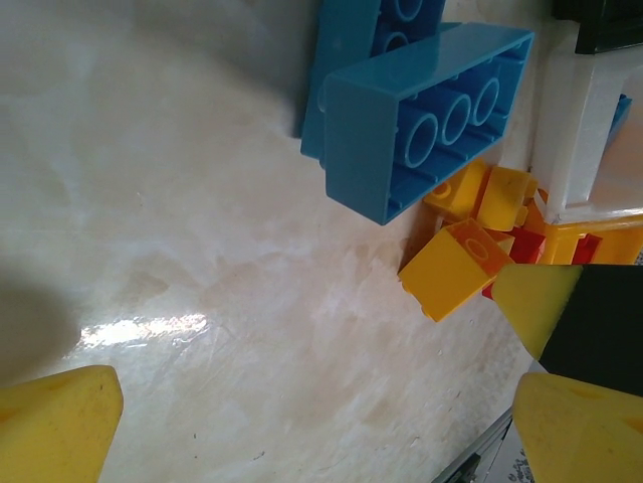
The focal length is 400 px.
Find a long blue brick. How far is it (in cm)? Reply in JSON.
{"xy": [372, 96], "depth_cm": 7.8}
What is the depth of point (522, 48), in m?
0.109
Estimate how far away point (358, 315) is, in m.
0.194
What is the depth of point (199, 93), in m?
0.098
